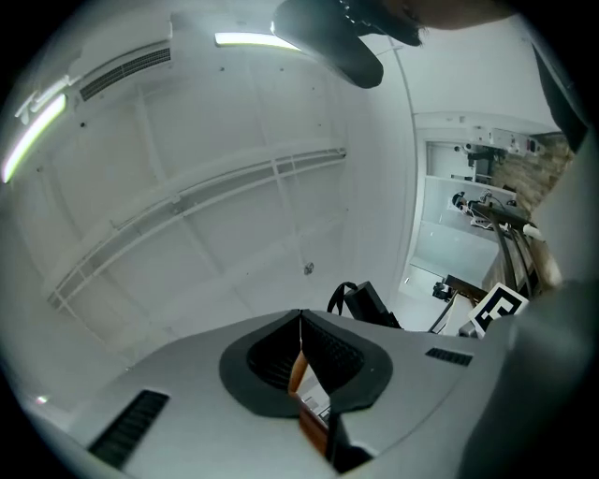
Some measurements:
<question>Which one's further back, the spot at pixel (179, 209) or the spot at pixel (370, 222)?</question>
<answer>The spot at pixel (370, 222).</answer>
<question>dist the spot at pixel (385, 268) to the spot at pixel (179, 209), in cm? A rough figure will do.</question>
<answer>389 cm.</answer>
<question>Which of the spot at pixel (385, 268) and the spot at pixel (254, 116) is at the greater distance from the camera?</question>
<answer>The spot at pixel (385, 268).</answer>
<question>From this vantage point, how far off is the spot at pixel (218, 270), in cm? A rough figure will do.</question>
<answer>190 cm.</answer>
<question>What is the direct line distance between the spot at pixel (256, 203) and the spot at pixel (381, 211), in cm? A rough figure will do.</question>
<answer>224 cm.</answer>
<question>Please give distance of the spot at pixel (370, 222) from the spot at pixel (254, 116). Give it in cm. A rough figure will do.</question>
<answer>274 cm.</answer>
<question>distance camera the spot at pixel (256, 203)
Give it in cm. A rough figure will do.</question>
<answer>194 cm.</answer>
